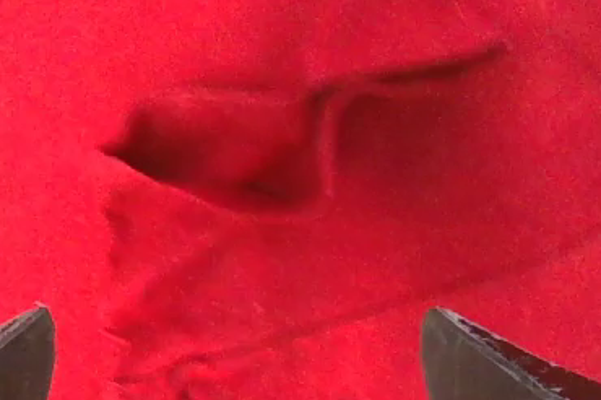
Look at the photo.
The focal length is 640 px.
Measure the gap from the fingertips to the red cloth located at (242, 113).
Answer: About 0.122 metres from the red cloth located at (242, 113).
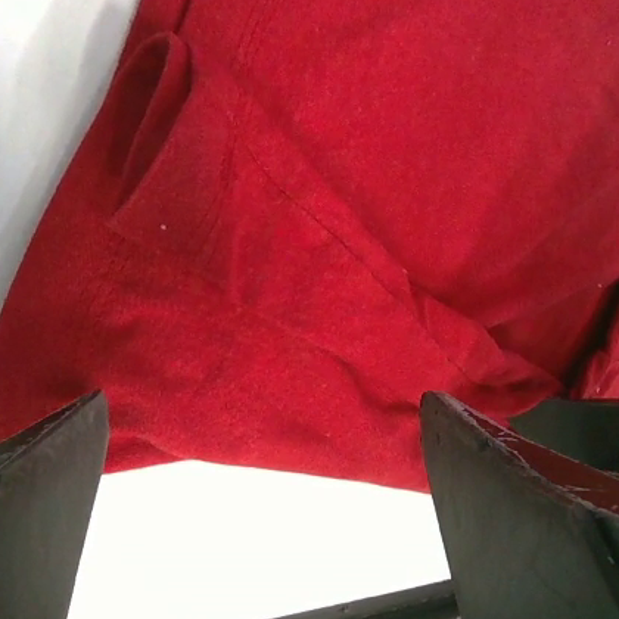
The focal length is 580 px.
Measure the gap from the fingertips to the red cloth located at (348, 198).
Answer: About 0.086 metres from the red cloth located at (348, 198).
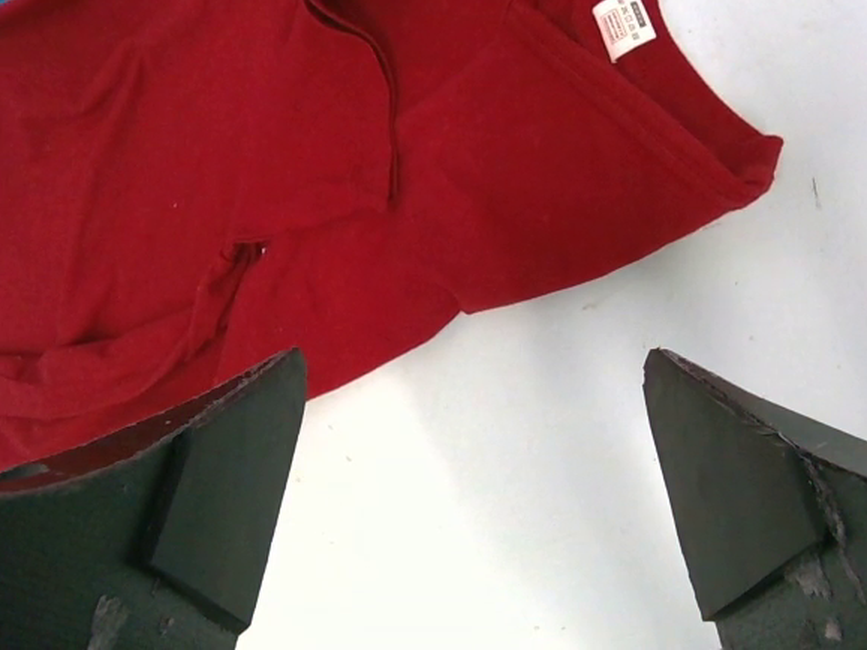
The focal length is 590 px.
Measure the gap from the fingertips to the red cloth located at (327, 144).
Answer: About 0.212 metres from the red cloth located at (327, 144).
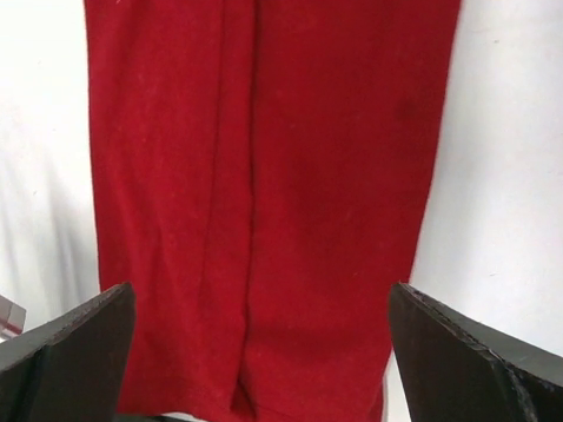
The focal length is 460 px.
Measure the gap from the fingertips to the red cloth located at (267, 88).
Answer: About 0.136 metres from the red cloth located at (267, 88).
